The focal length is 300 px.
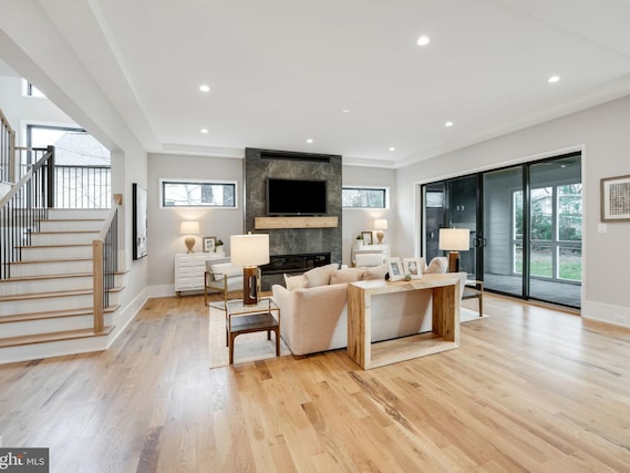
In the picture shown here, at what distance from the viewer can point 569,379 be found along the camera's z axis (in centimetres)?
250

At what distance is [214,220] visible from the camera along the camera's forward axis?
6722mm

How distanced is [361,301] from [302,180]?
452 centimetres

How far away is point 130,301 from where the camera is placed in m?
4.67

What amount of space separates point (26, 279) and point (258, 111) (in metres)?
3.53

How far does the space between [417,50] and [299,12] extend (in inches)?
48.3

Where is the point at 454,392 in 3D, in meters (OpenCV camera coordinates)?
(1.11, 1.24, 2.37)

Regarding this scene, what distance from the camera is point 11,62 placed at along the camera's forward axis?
2206mm

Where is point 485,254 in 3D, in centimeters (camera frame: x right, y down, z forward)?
(336, 35, 586)

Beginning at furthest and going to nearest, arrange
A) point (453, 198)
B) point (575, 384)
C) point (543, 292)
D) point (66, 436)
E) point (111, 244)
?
1. point (453, 198)
2. point (543, 292)
3. point (111, 244)
4. point (575, 384)
5. point (66, 436)

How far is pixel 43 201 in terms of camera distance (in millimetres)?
5320

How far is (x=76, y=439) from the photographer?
76.8 inches

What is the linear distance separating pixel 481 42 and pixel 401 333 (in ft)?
10.1

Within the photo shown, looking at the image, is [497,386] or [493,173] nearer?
[497,386]

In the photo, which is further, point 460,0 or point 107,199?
point 107,199

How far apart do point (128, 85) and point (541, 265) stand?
6.52m

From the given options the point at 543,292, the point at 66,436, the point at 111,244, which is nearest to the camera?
the point at 66,436

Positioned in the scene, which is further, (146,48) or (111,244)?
(111,244)

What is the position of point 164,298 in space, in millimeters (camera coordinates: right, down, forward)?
(-2919, 1210, 6055)

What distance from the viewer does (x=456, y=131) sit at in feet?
17.9

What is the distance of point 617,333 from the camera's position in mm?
3496

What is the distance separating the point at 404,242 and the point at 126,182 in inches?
243

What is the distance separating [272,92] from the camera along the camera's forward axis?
12.8 feet
